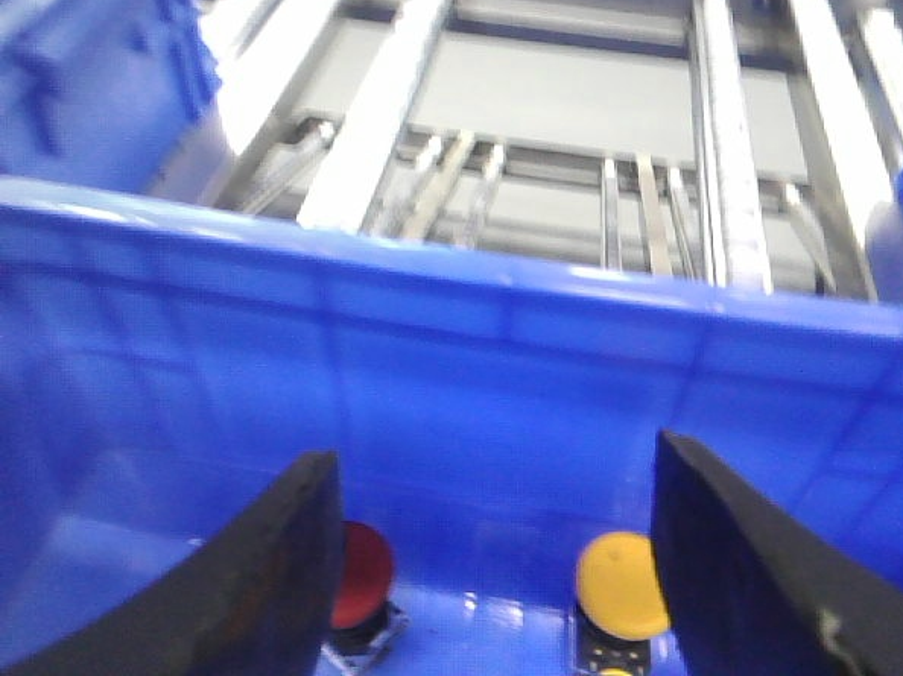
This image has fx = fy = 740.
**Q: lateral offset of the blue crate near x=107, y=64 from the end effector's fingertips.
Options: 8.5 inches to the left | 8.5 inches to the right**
8.5 inches to the left

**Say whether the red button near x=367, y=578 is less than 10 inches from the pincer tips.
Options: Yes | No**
Yes

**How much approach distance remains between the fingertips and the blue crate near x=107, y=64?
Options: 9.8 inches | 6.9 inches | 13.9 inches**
13.9 inches

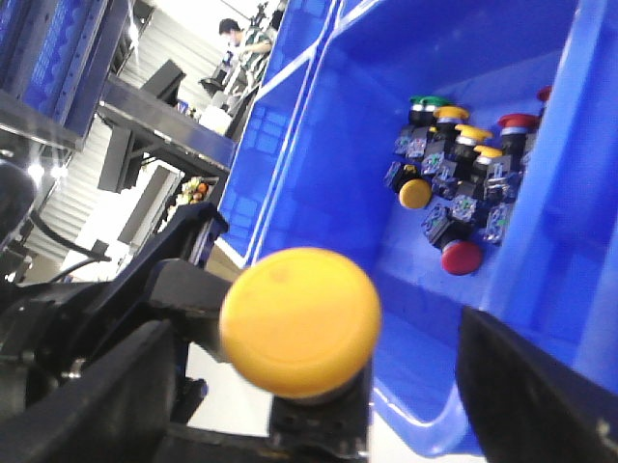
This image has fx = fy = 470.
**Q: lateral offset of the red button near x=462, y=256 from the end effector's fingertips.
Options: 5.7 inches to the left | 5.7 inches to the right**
5.7 inches to the right

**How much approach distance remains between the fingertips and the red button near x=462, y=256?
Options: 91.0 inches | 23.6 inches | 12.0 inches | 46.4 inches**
12.0 inches

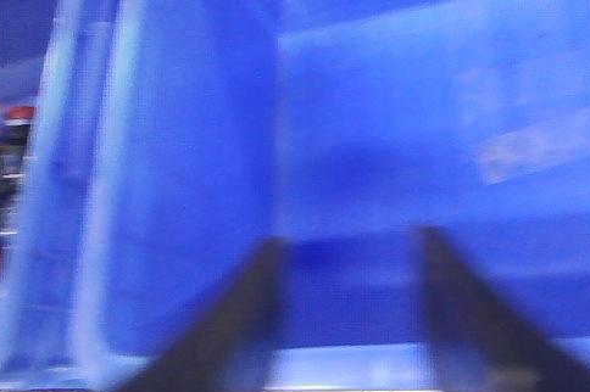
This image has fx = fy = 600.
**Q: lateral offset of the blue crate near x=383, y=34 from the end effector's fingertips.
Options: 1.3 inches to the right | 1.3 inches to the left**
1.3 inches to the right

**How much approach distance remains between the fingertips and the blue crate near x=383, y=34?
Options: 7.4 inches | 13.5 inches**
13.5 inches

